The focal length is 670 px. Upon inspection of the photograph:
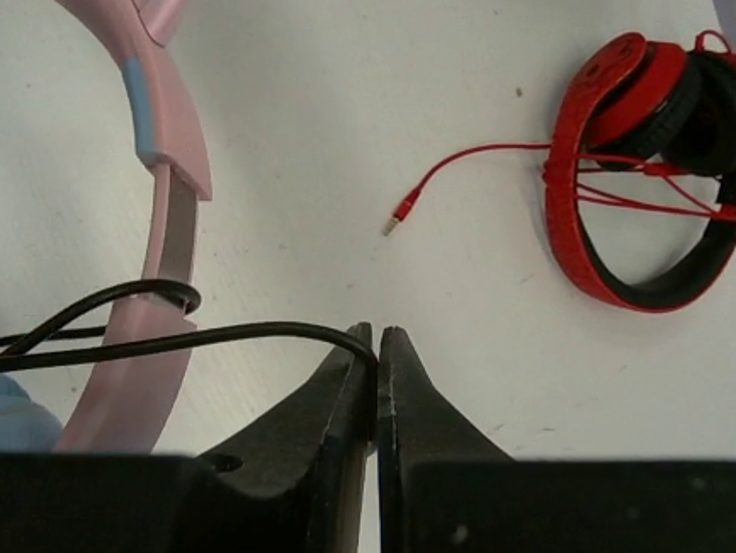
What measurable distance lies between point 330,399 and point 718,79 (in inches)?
16.63

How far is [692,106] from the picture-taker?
400 mm

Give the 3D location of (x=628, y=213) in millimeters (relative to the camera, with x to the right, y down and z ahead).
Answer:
(194, -47, 485)

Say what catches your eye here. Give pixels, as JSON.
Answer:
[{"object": "thin black cable", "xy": [116, 351]}]

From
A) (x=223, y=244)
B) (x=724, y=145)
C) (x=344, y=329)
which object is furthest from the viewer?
(x=724, y=145)

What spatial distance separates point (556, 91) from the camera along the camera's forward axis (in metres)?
0.464

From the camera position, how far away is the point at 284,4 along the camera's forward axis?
388mm

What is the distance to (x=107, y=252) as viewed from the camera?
35.2 centimetres

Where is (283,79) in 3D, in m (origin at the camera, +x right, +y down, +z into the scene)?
(-0.049, -0.114, 0.388)

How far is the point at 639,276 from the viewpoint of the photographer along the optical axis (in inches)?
19.27

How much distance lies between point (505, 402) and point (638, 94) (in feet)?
0.707

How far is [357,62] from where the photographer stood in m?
0.406

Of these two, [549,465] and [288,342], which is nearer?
[549,465]

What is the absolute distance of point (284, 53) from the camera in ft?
1.273

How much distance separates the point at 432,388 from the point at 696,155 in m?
0.432

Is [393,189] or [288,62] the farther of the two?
[393,189]

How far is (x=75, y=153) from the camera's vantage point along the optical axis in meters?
0.346

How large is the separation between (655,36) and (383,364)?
0.484 m
